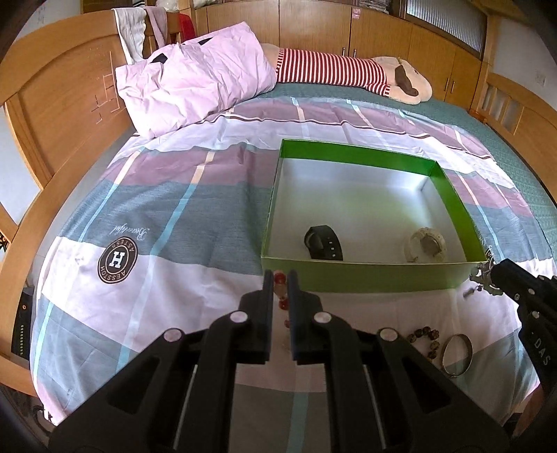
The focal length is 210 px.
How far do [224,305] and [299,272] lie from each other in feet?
0.314

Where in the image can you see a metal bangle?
(457, 354)

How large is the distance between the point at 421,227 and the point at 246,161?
1.080 ft

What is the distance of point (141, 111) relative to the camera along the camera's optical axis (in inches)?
17.08

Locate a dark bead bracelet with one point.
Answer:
[425, 338]

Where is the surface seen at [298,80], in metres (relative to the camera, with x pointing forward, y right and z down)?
(0.800, 0.087, -0.626)

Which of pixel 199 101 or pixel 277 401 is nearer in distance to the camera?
pixel 277 401

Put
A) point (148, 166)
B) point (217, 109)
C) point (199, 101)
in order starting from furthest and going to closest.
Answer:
point (217, 109) → point (199, 101) → point (148, 166)

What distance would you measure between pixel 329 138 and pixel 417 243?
0.312m

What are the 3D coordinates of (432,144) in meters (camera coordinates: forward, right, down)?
(0.470, 0.445, -0.222)

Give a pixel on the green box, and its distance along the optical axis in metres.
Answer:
[369,275], 0.192 metres

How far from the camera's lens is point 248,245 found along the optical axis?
273mm

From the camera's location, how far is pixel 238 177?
36.0cm

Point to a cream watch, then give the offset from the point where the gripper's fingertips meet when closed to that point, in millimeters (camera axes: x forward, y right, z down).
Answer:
(425, 244), offset (120, 209, -3)

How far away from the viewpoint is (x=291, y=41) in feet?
2.740

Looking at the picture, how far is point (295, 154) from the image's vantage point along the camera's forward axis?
324mm

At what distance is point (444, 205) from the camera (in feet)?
0.887

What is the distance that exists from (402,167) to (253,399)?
386mm

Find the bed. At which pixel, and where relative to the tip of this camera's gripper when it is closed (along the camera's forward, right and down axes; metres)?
(157, 279), offset (0.106, -0.155, 0.039)

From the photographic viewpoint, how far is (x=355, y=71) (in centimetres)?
75.7

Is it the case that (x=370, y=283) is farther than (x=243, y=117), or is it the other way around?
(x=243, y=117)

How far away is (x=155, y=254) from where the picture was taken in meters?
0.260

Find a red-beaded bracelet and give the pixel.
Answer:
(281, 303)
